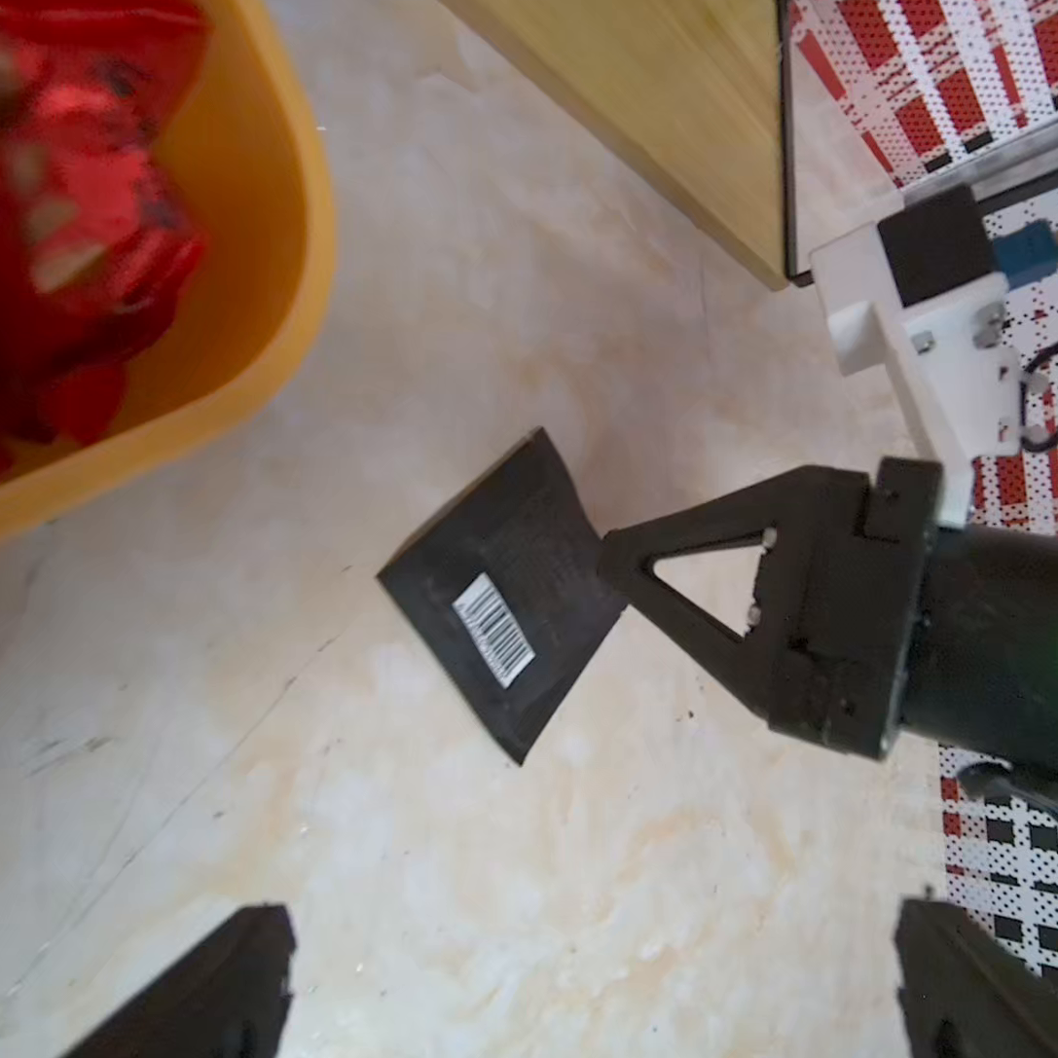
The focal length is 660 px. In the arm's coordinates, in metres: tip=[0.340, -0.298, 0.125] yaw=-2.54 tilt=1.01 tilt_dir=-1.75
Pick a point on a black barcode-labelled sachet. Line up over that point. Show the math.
Black barcode-labelled sachet: at (480, 607)
Spot straight below the gripper: (267, 829)
Gap right in the image: about 0.064 m
Gap up in the image: about 0.058 m
Image right, in the arm's axes = (cos(yaw), sin(yaw)) = (cos(-2.54), sin(-2.54)) = (-0.824, -0.566)
Image up, in the arm's axes = (-sin(yaw), cos(yaw)) = (0.566, -0.824)
Move = gap right * image right + gap up * image up = 0.064 * (-0.824, -0.566) + 0.058 * (0.566, -0.824) = (-0.020, -0.084) m
New position = tip + move = (0.340, -0.298) + (-0.020, -0.084) = (0.320, -0.382) m
Distance to move = sqrt((-0.020)^2 + (-0.084)^2) = 0.086 m
Lined up already (within 0.02 m)? 0.086 >= 0.02, so no
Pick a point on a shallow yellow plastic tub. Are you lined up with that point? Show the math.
Shallow yellow plastic tub: at (240, 149)
Spot straight below the gripper: (267, 829)
Gap right in the image: about -0.039 m
Gap up in the image: about 0.126 m
Image right, in the arm's axes = (cos(yaw), sin(yaw)) = (cos(-2.54), sin(-2.54)) = (-0.824, -0.566)
Image up, in the arm's axes = (-sin(yaw), cos(yaw)) = (0.566, -0.824)
Move = gap right * image right + gap up * image up = -0.039 * (-0.824, -0.566) + 0.126 * (0.566, -0.824) = (0.103, -0.082) m
New position = tip + move = (0.340, -0.298) + (0.103, -0.082) = (0.443, -0.380) m
Distance to move = sqrt(0.103^2 + (-0.082)^2) = 0.132 m
Lined up (within 0.02 m)? 0.132 >= 0.02, so no
